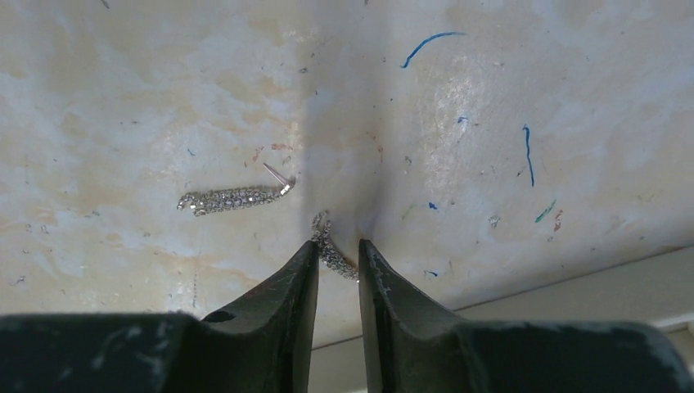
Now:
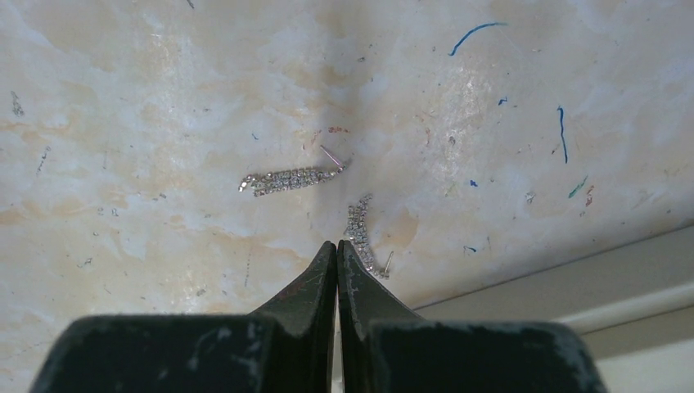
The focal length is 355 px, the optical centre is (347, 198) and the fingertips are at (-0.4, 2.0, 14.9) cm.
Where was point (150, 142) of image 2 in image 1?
[76, 156]
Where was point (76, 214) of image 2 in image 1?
[2, 231]
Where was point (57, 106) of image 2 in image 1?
out of view
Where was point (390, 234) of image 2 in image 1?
[345, 257]
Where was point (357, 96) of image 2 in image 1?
[300, 110]
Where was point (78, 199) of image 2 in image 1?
[2, 215]
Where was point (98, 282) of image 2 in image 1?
[35, 301]
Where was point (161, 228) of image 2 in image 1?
[97, 247]
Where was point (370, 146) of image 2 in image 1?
[318, 165]
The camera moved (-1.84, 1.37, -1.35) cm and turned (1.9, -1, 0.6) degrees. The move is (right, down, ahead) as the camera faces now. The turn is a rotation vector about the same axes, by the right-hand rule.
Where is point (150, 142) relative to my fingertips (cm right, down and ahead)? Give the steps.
Same point in image 1: (76, 156)
Lens distortion: small
Corrected for the turn = (76, 156) rotated by (-1.9, 1, -0.6) degrees = (86, 171)
Parallax in x = 86 - 150 = -64 px
Pixels from centre = 86 - 347 = -261 px
Depth = (focal length · move right - pixels from centre · move ahead) / parallax = (355 · (-1.84) - (-261) · (-1.35)) / (-64) = (-653.2 - 352.35) / (-64) = -1005.55 / (-64) = 15.7 cm
Right of the camera = (x - centre x) · depth / focal length = (150 - 347) · 15.7 / 355 = -8.7 cm
Down from the camera = (y - centre y) · depth / focal length = (142 - 198) · 15.7 / 355 = -2.5 cm
Offset = (right, down, depth) - fingertips = (-8.7, -2.5, 15.7) - (-0.4, 2.0, 14.9) = (-8.3, -4.5, 0.8) cm
Between the fingers? no
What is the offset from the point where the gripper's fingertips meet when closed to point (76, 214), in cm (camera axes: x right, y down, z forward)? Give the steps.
Same point in image 1: (2, 231)
Lens distortion: small
Corrected for the turn = (2, 231) rotated by (-1.9, 1, -0.6) degrees = (13, 246)
Parallax in x = 13 - 76 = -63 px
Pixels from centre = 13 - 347 = -334 px
Depth = (focal length · move right - pixels from centre · move ahead) / parallax = (355 · (-1.84) - (-334) · (-1.35)) / (-63) = (-653.2 - 450.9) / (-63) = -1104.1 / (-63) = 17.5 cm
Right of the camera = (x - centre x) · depth / focal length = (76 - 347) · 17.5 / 355 = -13.4 cm
Down from the camera = (y - centre y) · depth / focal length = (214 - 198) · 17.5 / 355 = 0.8 cm
Offset = (right, down, depth) - fingertips = (-13.4, 0.8, 17.5) - (-0.4, 2.0, 14.9) = (-13.0, -1.2, 2.6) cm
Between the fingers? no
